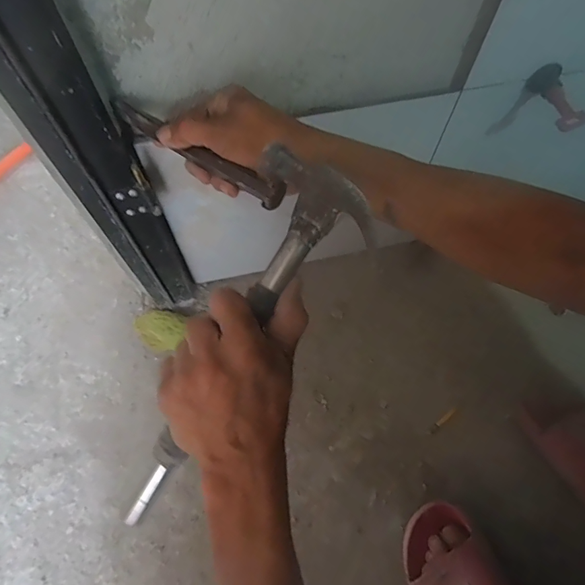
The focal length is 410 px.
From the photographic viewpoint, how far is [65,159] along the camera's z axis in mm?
337

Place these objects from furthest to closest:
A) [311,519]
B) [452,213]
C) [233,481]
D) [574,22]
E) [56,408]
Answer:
1. [56,408]
2. [311,519]
3. [574,22]
4. [452,213]
5. [233,481]

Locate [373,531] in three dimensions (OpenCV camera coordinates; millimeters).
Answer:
(103, 304, 521)

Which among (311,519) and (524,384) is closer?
(311,519)

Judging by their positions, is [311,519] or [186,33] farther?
[311,519]

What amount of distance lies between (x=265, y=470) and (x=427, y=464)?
0.380m

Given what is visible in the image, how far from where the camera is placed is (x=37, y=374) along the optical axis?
606 millimetres

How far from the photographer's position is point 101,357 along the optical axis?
0.615 meters

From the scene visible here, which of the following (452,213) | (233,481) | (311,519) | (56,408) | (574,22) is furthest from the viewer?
(56,408)

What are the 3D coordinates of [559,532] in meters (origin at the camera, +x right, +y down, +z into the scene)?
(0.318, 0.286, 0.491)

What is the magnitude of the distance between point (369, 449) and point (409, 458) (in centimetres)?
5.5

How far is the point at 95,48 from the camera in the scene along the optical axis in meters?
0.318

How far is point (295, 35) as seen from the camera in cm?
34.6

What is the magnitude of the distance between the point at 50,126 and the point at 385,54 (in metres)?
0.299

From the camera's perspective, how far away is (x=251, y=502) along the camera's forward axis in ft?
0.813

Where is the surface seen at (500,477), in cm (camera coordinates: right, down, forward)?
(27.1, 24.1, 53.5)

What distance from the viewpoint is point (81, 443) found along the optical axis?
0.564 metres

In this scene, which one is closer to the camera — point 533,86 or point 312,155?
point 312,155

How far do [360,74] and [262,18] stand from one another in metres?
0.113

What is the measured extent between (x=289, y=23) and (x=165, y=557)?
0.600 meters

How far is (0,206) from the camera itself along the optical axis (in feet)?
2.382

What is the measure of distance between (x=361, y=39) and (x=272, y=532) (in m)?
0.397

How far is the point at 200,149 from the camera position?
325 millimetres
